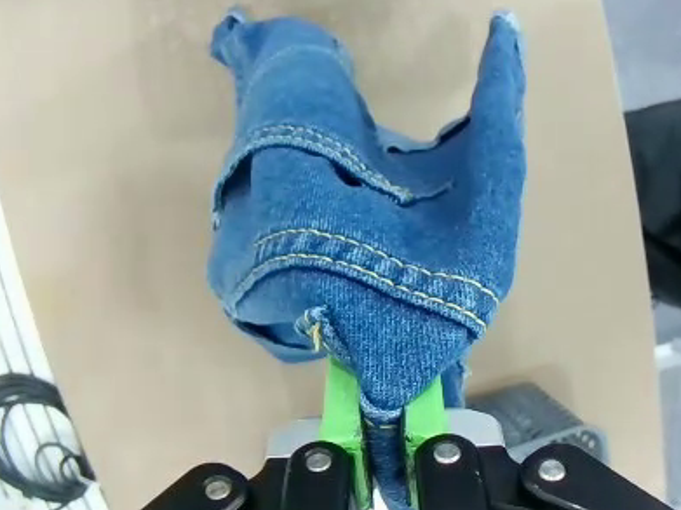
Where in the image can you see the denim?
[382,223]

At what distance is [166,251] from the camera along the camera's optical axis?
0.557 meters

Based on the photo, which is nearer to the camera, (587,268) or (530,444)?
(530,444)

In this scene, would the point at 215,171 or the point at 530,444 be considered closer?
the point at 530,444

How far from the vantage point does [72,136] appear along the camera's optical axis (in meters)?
0.531

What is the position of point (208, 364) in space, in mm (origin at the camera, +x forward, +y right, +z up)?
(579, -124, -102)

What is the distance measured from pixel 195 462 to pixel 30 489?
31.6 cm

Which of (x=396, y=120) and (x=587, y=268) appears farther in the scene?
(x=587, y=268)

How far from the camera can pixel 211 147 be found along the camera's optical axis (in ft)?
1.779

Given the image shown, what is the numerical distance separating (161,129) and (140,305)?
0.159 meters

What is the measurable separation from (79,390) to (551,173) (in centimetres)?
49.9

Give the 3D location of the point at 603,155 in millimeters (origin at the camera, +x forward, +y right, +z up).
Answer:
(570, 252, 95)

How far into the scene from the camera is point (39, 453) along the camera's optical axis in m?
0.727

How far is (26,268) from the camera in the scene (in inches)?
21.63

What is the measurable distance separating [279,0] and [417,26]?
0.407 feet

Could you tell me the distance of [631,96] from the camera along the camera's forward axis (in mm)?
1436

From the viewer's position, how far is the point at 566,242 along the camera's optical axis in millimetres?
583

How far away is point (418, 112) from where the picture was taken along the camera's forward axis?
21.61 inches
